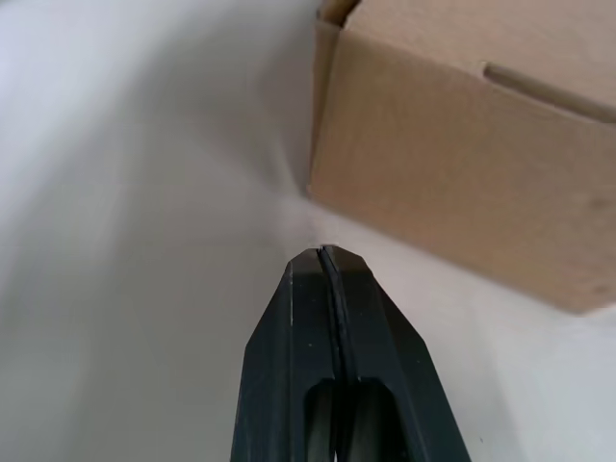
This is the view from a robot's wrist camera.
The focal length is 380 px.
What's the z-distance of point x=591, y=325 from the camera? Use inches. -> 4.4 inches.
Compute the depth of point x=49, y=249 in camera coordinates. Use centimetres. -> 11.3 centimetres.
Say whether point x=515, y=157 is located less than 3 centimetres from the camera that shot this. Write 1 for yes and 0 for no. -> 0
